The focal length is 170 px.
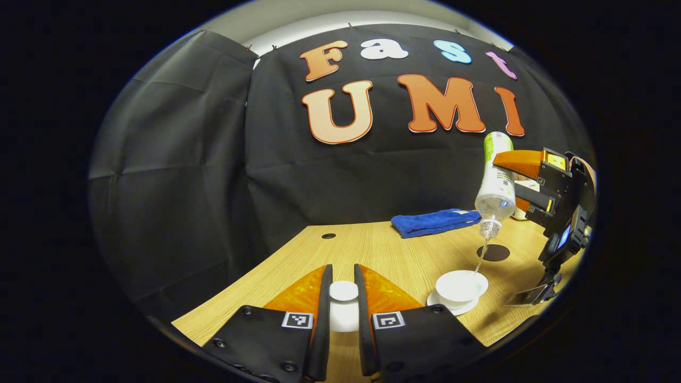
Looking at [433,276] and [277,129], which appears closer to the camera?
[433,276]

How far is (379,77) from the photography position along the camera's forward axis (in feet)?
1.902

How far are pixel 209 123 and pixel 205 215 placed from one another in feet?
1.352

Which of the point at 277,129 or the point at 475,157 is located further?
the point at 277,129

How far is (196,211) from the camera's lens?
0.433 m

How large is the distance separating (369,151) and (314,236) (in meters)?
0.471

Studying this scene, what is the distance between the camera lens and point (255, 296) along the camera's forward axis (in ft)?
0.932

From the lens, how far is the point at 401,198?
69.2 centimetres

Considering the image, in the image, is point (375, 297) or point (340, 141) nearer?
point (375, 297)

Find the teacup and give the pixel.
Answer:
(461,286)

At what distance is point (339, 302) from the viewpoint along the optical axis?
0.309 ft

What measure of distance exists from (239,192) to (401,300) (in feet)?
2.502

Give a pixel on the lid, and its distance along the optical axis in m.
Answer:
(343, 291), 0.103 m

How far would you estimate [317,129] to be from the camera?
70.2 cm

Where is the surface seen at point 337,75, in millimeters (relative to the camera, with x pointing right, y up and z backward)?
(-21, 633, -619)

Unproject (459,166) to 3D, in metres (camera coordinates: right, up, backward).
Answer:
(0.505, 0.135, -0.591)

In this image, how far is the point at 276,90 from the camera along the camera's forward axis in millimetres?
672

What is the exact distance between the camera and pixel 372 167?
2.267 ft

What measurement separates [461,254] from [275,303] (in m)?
0.486
